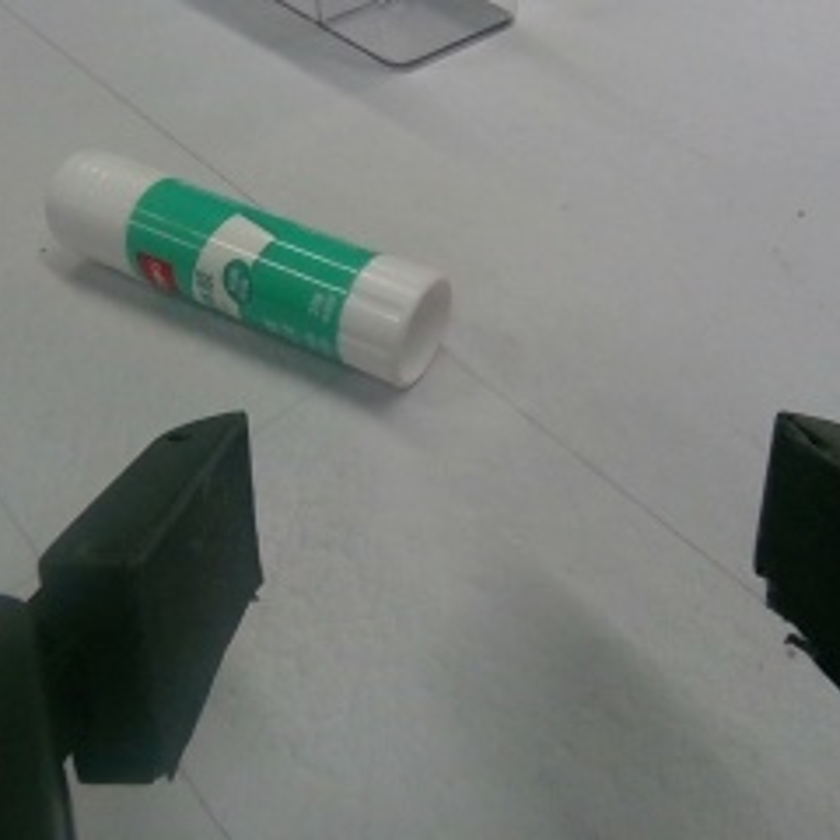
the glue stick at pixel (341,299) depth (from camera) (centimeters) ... 15
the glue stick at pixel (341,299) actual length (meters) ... 0.10
